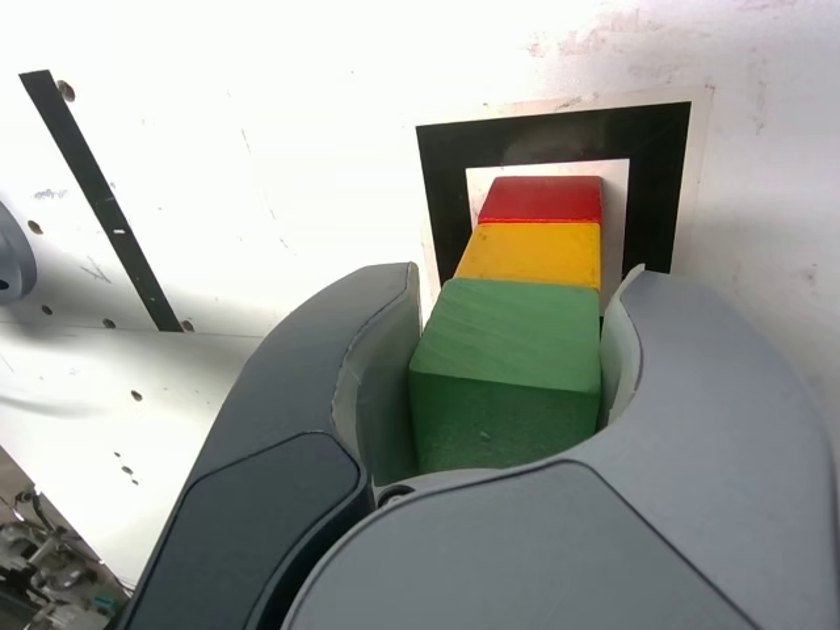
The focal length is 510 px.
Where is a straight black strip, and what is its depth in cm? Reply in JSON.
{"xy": [99, 196], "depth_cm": 27.0}
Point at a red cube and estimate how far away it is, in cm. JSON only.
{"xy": [540, 201], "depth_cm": 17.9}
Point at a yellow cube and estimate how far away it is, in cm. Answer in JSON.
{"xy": [532, 257], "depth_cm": 15.0}
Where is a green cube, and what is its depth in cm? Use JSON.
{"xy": [513, 366], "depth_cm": 10.5}
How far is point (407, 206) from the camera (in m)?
0.223
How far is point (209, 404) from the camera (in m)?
0.351
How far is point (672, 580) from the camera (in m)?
0.050
